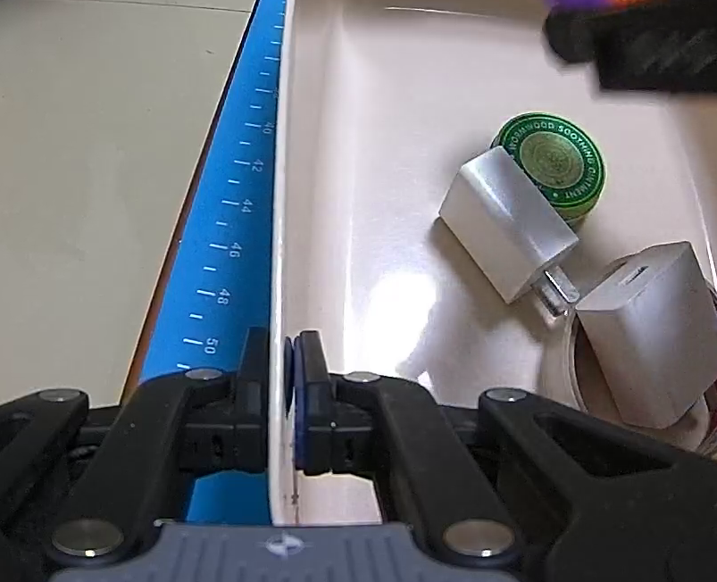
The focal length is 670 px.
lens-to-blue mat at [231, 210] distance: 25.8 centimeters
the green round tin at [562, 159] or pixel [59, 235] nearer camera: The green round tin at [562, 159]
farther object (pixel [192, 1] | pixel [588, 284]): Pixel [192, 1]
